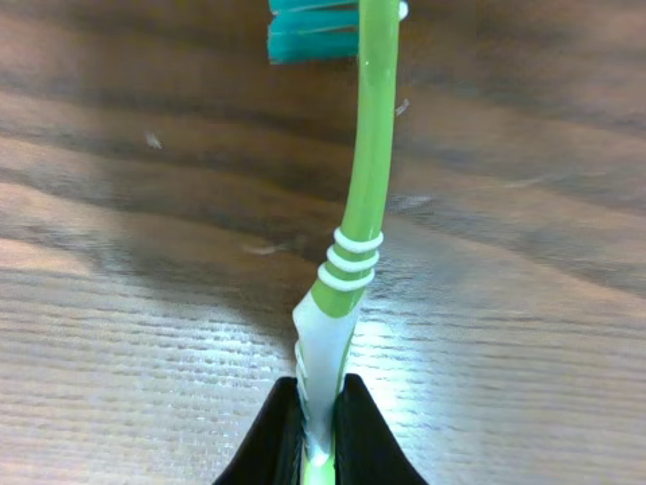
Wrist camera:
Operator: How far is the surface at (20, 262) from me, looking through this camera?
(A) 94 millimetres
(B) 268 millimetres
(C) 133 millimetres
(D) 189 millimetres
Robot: (A)
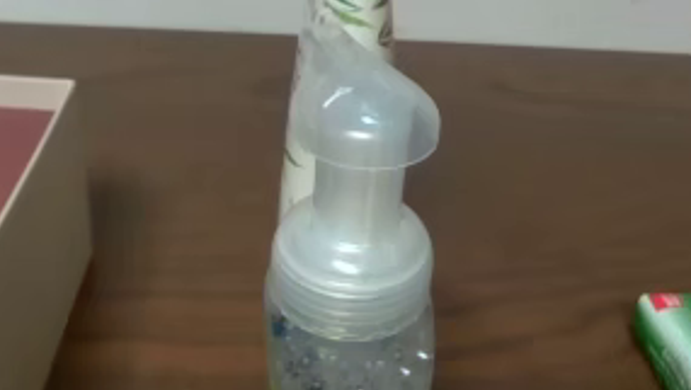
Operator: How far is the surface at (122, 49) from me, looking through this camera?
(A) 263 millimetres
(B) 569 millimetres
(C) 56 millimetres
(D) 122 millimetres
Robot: (B)
